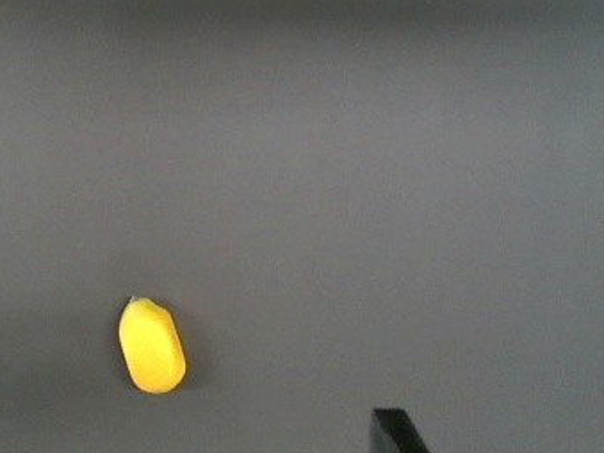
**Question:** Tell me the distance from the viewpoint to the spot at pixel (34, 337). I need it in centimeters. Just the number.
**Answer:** 60.5

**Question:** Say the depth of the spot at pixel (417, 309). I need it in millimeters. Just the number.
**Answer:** 645

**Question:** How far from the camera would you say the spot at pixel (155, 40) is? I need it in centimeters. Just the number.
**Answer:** 57.0

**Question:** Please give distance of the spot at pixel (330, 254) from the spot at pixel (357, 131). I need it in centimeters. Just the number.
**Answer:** 10.9

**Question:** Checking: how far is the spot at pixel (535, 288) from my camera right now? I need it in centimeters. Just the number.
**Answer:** 65.6

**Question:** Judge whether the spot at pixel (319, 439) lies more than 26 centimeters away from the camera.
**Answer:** Yes

